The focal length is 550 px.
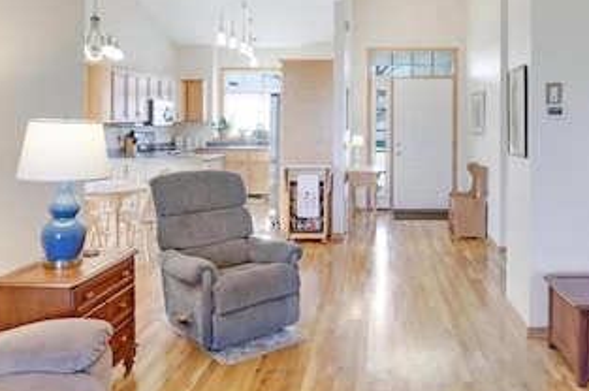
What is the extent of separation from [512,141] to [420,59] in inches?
161

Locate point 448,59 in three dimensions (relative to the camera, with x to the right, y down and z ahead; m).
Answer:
(2.29, -2.02, 7.73)

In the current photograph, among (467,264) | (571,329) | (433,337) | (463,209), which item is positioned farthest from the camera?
(463,209)

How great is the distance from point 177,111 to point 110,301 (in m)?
6.65

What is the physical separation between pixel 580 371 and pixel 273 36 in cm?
753

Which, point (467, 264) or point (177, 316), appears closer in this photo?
point (177, 316)

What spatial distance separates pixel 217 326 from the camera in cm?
353

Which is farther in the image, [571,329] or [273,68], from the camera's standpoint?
[273,68]

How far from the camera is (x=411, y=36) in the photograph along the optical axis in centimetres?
768

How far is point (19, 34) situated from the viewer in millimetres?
3339

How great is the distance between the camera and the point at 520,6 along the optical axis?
362 centimetres

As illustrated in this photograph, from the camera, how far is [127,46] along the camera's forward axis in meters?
7.69

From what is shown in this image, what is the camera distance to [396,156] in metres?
8.04

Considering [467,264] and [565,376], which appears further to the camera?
[467,264]

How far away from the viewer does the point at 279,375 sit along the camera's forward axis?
3319 millimetres

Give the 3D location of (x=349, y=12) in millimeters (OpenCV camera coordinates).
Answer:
(725, -2408, 6935)

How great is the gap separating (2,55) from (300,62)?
4.07m

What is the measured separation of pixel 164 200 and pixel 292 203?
9.09 ft

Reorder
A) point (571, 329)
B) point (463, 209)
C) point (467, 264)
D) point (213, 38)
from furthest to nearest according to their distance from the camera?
point (213, 38)
point (463, 209)
point (467, 264)
point (571, 329)

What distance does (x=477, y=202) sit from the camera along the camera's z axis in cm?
633

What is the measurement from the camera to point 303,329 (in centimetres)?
394

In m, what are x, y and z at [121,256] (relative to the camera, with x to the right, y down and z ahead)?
(-0.94, 0.31, 3.34)

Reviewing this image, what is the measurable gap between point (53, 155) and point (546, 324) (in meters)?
3.10
